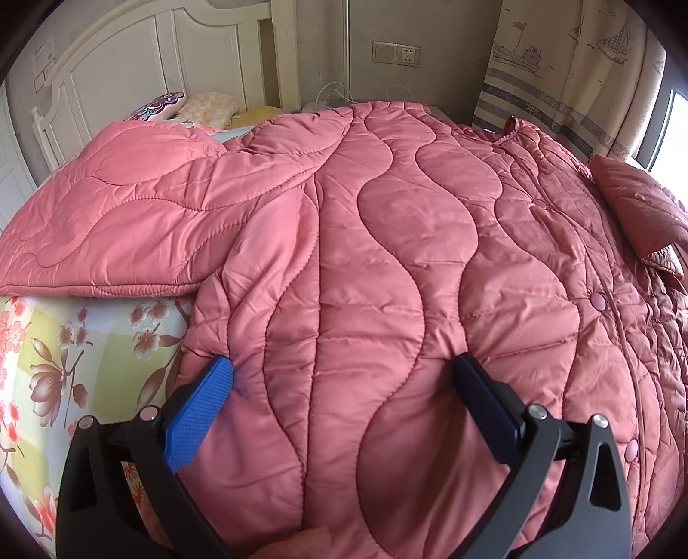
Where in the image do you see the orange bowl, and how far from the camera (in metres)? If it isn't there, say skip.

skip

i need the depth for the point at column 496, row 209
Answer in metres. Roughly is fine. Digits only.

0.16

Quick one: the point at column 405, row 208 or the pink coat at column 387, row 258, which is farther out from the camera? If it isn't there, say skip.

point at column 405, row 208

